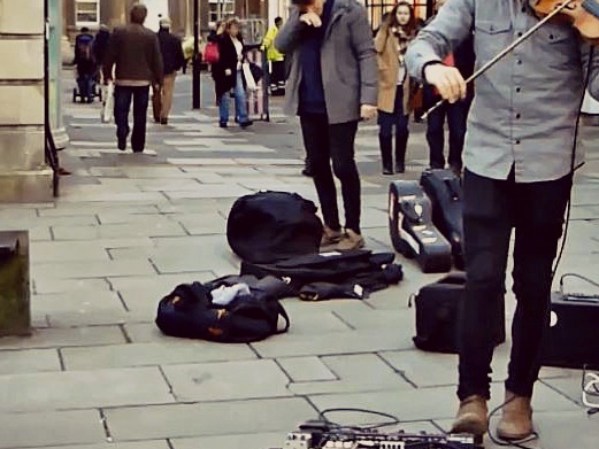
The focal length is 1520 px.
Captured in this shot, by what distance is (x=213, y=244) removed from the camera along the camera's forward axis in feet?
34.5

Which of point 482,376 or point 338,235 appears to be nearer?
point 482,376

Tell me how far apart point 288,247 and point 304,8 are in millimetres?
1546

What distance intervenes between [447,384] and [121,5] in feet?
181

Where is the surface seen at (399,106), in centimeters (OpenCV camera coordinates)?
(96, -114, 1455)

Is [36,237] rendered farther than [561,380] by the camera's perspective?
Yes

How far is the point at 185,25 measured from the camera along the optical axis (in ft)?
200

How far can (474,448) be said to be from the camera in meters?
5.20

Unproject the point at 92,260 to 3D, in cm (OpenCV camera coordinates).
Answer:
(-134, 23, 988)

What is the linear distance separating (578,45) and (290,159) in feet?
38.3

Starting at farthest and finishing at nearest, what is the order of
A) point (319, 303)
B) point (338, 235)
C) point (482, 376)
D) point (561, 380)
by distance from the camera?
point (338, 235)
point (319, 303)
point (561, 380)
point (482, 376)

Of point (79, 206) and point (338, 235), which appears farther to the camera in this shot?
point (79, 206)

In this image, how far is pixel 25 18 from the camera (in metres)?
12.3

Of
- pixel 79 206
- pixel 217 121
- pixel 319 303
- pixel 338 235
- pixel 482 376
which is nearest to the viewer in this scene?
pixel 482 376

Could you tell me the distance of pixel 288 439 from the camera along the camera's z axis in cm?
517

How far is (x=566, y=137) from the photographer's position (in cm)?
540

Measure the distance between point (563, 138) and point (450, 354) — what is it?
1913 millimetres

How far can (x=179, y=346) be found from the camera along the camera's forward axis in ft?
24.2

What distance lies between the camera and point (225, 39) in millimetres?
22850

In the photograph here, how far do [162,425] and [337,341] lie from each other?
1.64 meters

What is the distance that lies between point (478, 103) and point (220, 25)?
18.7m

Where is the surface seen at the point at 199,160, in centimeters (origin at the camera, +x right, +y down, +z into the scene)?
(-111, -72, 1687)

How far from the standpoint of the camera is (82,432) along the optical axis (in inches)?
232
